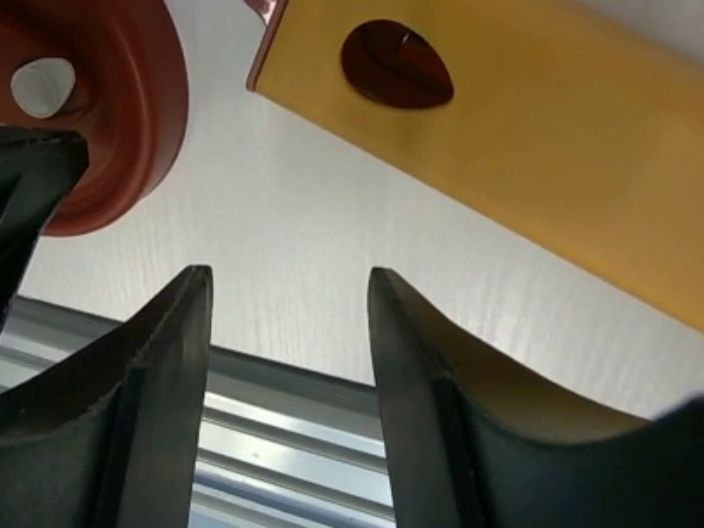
Is the lid located at [13, 30] leftward or rightward of the gripper? Return JSON.
Answer: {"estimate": "left"}
how far from the long yellow-orange bar located at [551, 172] are the gripper tips right now
(Unit: centimeters) Round it. Return JSON.
Answer: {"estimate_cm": 6}
Give the along-axis distance from the fingertip plane to the lid located at [13, 30]. (Unit: centimeters) Round it. Return JSON.
Answer: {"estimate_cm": 8}
